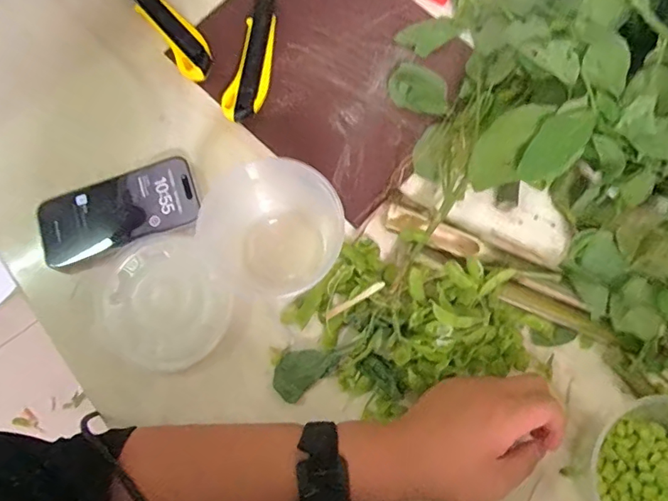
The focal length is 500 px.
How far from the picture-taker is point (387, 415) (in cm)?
41.3

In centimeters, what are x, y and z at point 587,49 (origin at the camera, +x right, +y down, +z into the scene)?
(21.3, -16.9, 42.0)

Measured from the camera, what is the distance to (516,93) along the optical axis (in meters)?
0.457

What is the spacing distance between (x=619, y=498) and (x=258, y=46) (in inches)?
20.16

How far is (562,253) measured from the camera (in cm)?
45.1

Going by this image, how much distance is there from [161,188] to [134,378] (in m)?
0.172

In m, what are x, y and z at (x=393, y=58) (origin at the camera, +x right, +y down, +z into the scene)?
(0.060, -0.196, 0.510)

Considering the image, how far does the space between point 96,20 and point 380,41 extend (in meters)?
0.294

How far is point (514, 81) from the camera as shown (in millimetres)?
460

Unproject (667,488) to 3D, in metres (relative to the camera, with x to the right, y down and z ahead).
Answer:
(0.258, 0.184, 0.387)

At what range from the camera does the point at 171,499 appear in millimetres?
355

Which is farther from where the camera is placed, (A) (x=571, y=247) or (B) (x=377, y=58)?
(B) (x=377, y=58)

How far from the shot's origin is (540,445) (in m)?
0.379

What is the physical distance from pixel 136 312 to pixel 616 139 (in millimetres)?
437

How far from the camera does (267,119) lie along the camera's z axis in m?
0.497

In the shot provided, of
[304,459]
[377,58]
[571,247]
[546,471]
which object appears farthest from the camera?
[377,58]

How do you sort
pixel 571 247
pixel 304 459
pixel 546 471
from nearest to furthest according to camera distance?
1. pixel 304 459
2. pixel 546 471
3. pixel 571 247

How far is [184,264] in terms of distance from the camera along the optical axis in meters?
0.444

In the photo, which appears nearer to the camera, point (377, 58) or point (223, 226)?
point (223, 226)

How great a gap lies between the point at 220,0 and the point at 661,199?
48.9 centimetres

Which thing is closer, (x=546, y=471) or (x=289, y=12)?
(x=546, y=471)

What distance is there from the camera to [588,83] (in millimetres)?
407

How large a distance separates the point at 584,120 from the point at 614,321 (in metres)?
0.167
